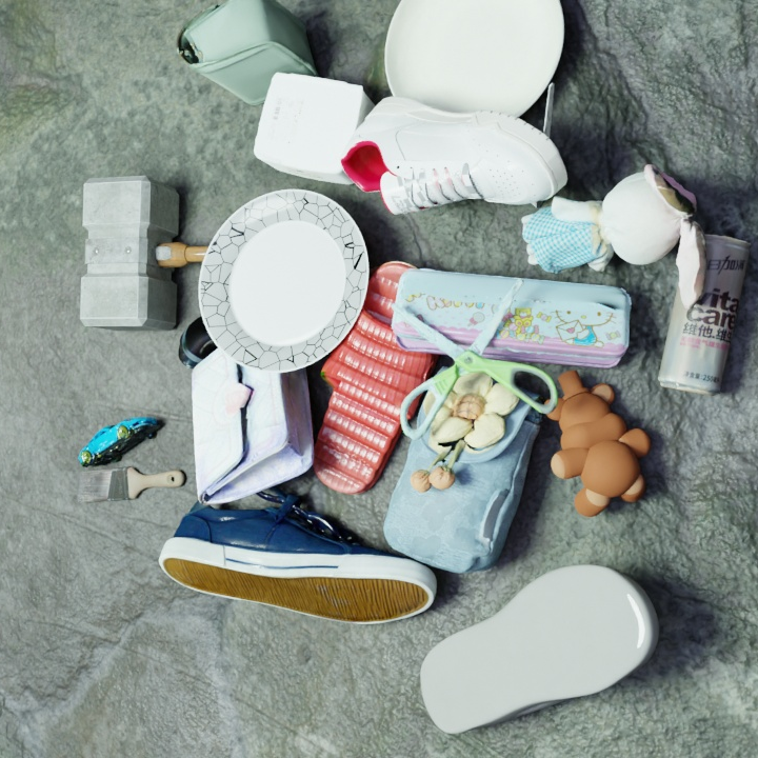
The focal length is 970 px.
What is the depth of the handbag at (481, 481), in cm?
90.3
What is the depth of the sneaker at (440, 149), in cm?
89.4
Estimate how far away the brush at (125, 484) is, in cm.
112.2
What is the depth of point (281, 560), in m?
0.93
